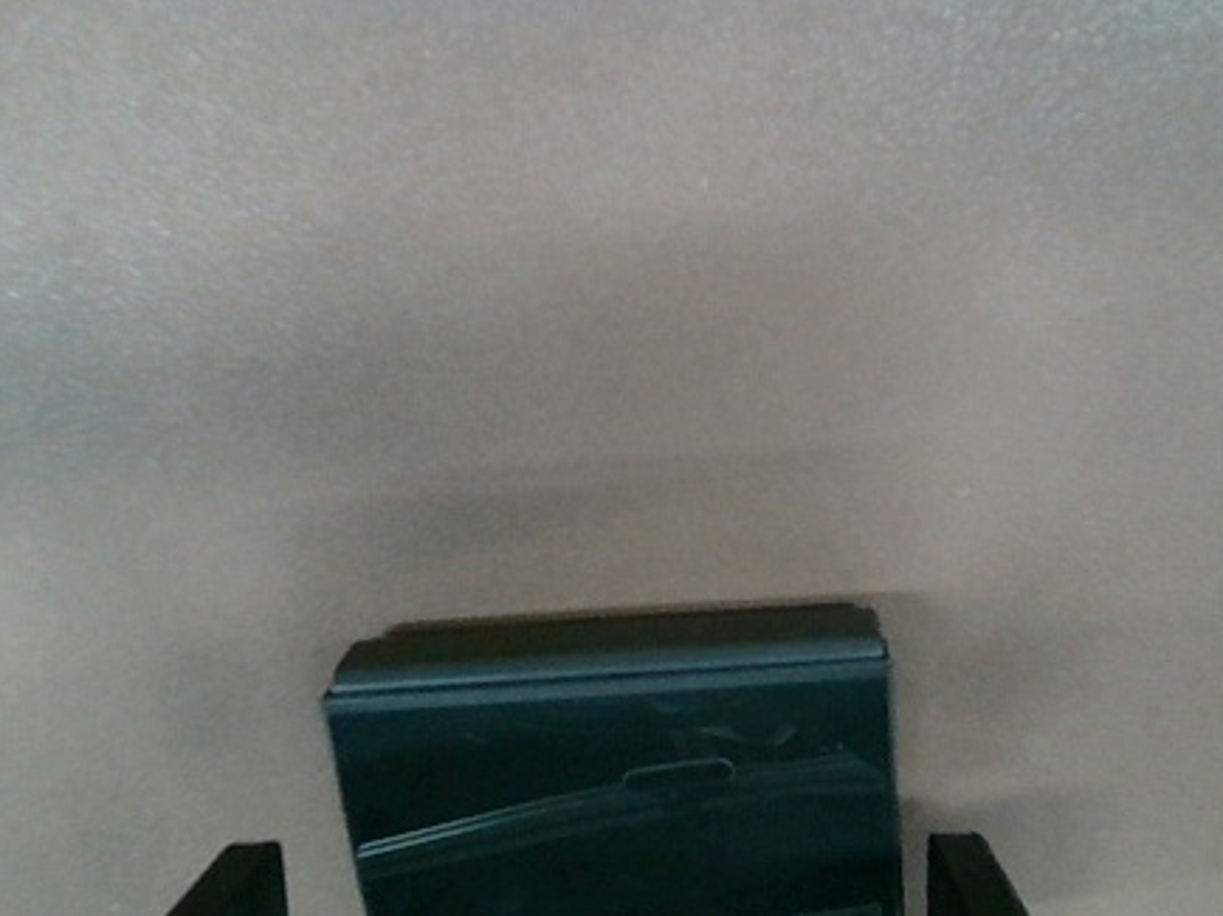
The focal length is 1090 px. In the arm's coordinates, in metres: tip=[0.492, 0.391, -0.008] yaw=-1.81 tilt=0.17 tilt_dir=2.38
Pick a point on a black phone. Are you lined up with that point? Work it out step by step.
Black phone: pixel (621, 883)
Where the gripper would land: (608, 858)
Error right in the image ≈ 0.005 m
Error up in the image ≈ 0.016 m, ignoring height (the point only appears below the landing spot because of the viewpoint)
Image right, in the arm's axes = (cos(yaw), sin(yaw)) = (cos(-1.81), sin(-1.81)) = (-0.237, -0.972)
Image up, in the arm's axes = (-sin(yaw), cos(yaw)) = (0.972, -0.237)
Move = error right · image right + error up · image up = 0.005 · (-0.237, -0.972) + 0.016 · (0.972, -0.237) = (0.014, -0.009) m
Target = tip + move = (0.492, 0.391) + (0.014, -0.009) = (0.506, 0.382) m
Length of the move = √(0.014² + (-0.009)²) = 0.017 m
Lined up (within 0.02 m)? 0.017 < 0.02, so yes
